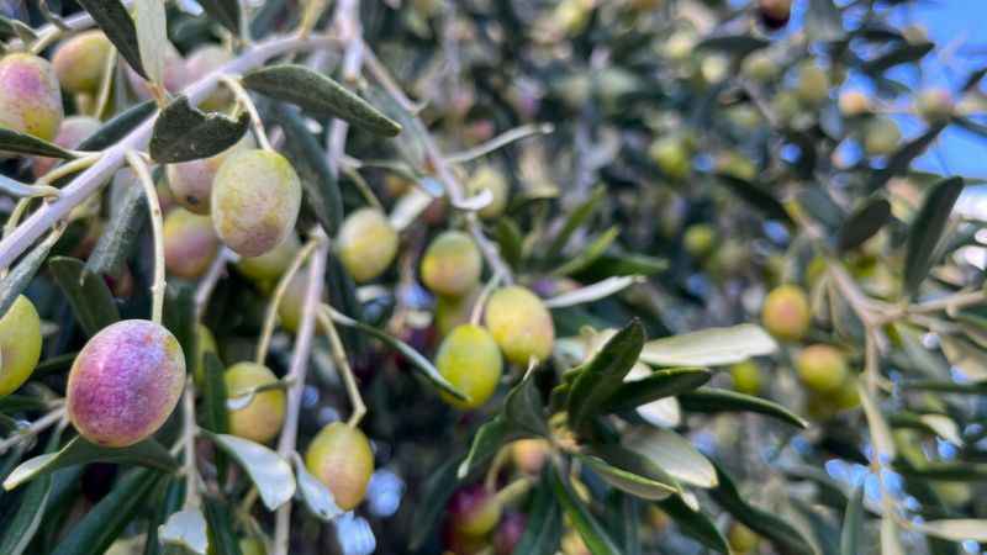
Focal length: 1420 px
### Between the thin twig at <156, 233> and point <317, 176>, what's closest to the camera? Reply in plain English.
That's the thin twig at <156, 233>.

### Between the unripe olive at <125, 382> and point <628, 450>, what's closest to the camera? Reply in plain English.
That's the unripe olive at <125, 382>.

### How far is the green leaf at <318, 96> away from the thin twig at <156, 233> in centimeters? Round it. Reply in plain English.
My estimate is 5 centimetres.

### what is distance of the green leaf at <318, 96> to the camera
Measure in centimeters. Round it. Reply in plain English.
About 27 centimetres from the camera.

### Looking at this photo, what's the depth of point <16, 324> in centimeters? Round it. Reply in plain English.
Roughly 25 centimetres.

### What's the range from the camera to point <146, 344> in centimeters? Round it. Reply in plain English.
Somewhere near 23 centimetres.

